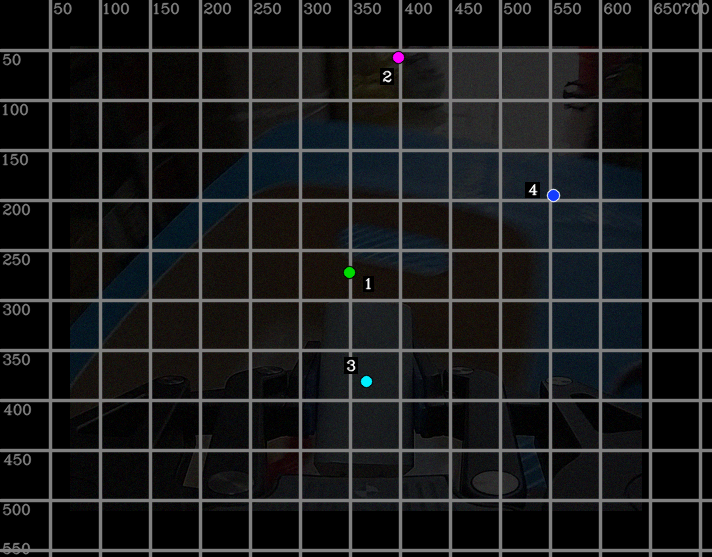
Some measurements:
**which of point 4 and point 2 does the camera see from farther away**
Point 2 sits farther back.

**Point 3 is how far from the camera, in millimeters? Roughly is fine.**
Looks like 110 mm.

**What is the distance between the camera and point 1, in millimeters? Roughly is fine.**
Estimated at 343 mm.

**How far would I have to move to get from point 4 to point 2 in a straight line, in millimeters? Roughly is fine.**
Looks like 1465 mm.

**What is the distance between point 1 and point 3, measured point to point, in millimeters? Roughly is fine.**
Estimated: 235 mm.

